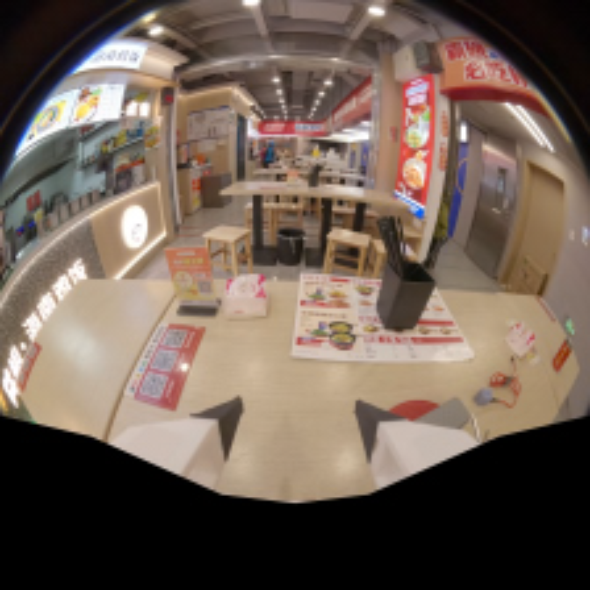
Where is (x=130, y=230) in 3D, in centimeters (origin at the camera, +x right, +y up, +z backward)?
(-170.1, 68.4, -185.1)

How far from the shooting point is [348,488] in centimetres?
21.6

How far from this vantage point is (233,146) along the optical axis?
161.47 inches

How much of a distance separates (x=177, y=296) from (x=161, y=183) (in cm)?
265.9

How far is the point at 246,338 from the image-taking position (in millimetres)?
440

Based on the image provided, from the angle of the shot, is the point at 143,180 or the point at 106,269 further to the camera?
the point at 143,180

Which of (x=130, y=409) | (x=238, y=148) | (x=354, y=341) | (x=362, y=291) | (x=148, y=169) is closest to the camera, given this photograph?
(x=130, y=409)

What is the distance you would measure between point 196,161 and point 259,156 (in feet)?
8.775

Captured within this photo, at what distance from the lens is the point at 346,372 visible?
1.252ft

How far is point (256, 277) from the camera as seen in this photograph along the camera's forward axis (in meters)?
0.525

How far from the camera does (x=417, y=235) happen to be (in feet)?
6.370

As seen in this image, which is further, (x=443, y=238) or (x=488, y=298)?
(x=443, y=238)

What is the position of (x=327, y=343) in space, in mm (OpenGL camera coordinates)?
(63, -91, -435)

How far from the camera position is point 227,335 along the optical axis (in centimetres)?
44.3

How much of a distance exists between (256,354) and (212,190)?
451.1 centimetres

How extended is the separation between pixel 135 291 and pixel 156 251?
233.6cm

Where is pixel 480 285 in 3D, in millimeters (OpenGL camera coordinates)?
(2360, 138, -2208)

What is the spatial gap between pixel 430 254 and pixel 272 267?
1.729m

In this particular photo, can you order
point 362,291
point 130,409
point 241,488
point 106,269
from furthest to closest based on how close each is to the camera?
point 106,269 → point 362,291 → point 130,409 → point 241,488

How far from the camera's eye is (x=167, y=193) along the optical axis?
7.820 ft

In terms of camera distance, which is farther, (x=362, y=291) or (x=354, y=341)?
(x=362, y=291)

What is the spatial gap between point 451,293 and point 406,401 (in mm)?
453

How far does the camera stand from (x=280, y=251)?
224.6cm
